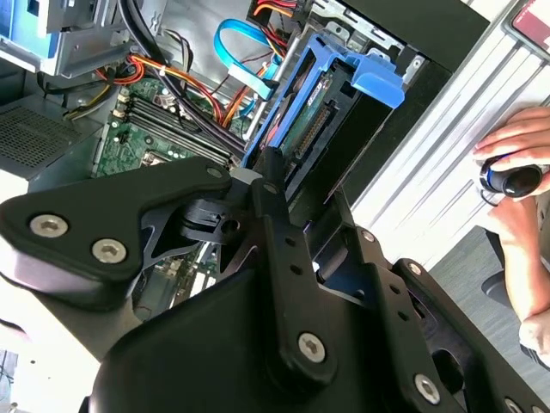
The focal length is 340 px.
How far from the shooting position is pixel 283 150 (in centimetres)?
14.8

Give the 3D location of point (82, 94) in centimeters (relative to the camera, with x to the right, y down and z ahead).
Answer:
(-22.8, -13.2, 40.2)

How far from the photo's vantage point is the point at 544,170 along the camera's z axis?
408 mm

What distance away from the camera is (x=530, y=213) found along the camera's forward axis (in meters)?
0.543

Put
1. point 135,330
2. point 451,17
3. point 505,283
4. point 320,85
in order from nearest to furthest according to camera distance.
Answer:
1. point 135,330
2. point 320,85
3. point 451,17
4. point 505,283

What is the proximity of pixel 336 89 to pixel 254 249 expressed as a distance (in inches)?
2.75

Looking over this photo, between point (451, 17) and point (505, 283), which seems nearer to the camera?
point (451, 17)

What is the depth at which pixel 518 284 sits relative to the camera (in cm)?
60.1

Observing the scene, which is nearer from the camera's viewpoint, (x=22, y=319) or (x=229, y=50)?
(x=22, y=319)

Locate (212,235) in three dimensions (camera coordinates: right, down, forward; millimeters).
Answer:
(-20, 10, 109)

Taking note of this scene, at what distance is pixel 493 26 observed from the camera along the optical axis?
1.214 feet

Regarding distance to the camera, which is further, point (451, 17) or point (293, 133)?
point (451, 17)

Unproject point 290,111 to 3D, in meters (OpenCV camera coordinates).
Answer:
(0.007, -0.042, 0.155)

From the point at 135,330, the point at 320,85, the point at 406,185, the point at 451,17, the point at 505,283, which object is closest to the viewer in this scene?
the point at 135,330

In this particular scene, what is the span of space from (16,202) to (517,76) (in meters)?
0.491

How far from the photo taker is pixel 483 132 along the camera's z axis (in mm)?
427

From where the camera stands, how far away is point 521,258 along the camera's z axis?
57.4 cm

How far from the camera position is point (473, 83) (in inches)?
15.66

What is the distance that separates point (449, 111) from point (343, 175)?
0.353 meters

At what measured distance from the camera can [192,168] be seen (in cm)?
10.6

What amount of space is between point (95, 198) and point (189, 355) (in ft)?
0.139

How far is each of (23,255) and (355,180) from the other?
241mm

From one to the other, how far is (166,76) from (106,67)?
0.085 m
